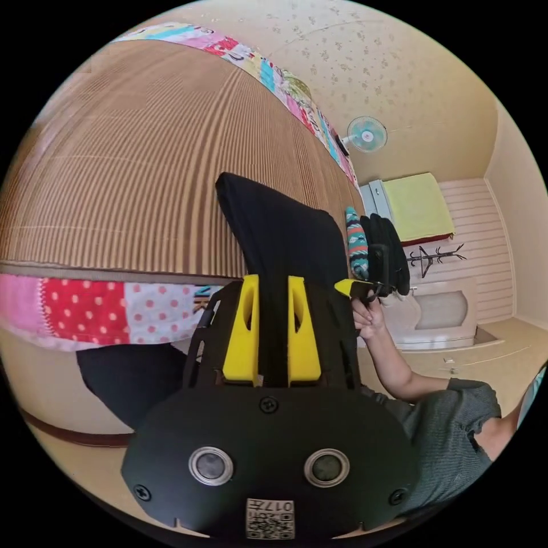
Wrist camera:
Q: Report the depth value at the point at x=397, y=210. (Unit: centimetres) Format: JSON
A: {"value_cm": 206}
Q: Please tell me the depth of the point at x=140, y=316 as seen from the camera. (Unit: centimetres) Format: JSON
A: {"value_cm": 18}
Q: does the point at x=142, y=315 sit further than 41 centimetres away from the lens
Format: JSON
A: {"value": false}
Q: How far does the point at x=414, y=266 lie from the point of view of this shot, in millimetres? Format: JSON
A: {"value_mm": 2217}
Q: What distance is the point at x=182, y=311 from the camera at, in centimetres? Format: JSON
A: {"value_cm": 23}
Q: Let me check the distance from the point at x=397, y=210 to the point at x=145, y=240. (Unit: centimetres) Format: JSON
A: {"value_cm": 305}
